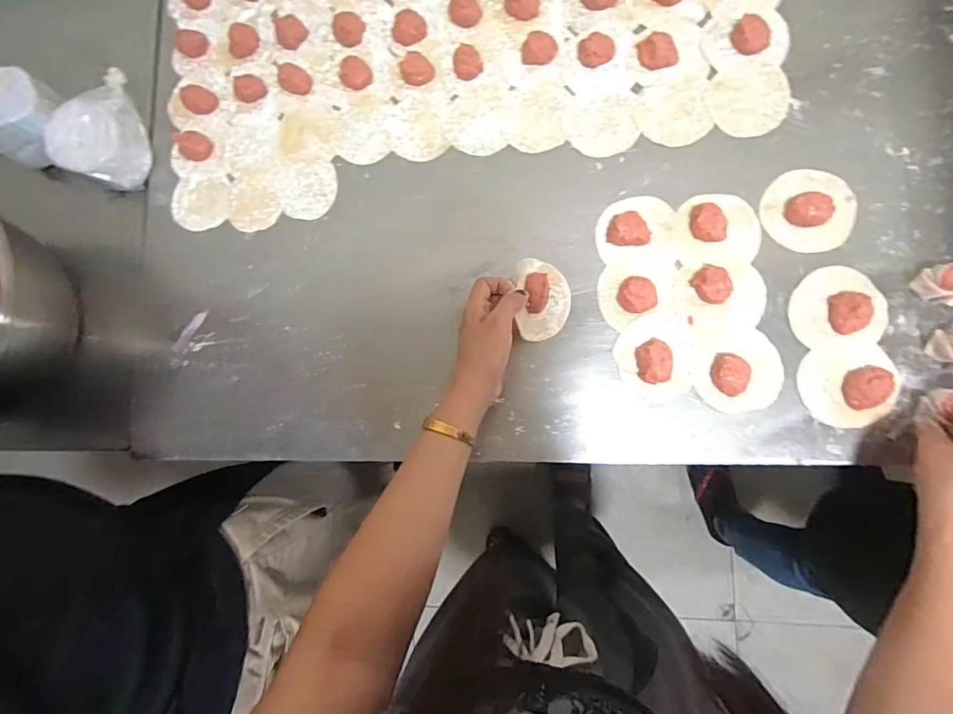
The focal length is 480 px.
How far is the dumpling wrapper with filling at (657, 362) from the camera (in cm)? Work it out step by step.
Endpoints: (654, 312), (653, 399)
Actual size ≈ 8.5 cm
Size in pixels = √((654 - 653)² + (399 - 312)²) = 87 px
Depth = focal length · actual size / size in pixels = 480 · 8.5 / 87 = 46.9 cm
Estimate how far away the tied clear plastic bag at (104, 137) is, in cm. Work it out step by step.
Endpoints: (117, 67), (118, 190)
Actual size ≈ 14.3 cm
Size in pixels = √((118 - 117)² + (190 - 67)²) = 123 px
Depth = focal length · actual size / size in pixels = 480 · 14.3 / 123 = 55.8 cm
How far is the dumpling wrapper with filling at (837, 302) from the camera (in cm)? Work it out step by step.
Endpoints: (787, 307), (888, 307)
Actual size ≈ 9.4 cm
Size in pixels = 888 - 787 = 101 px
Depth = focal length · actual size / size in pixels = 480 · 9.4 / 101 = 44.7 cm
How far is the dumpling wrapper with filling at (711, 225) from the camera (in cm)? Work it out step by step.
Endpoints: (672, 229), (761, 229)
Actual size ≈ 8.8 cm
Size in pixels = 761 - 672 = 89 px
Depth = focal length · actual size / size in pixels = 480 · 8.8 / 89 = 47.5 cm
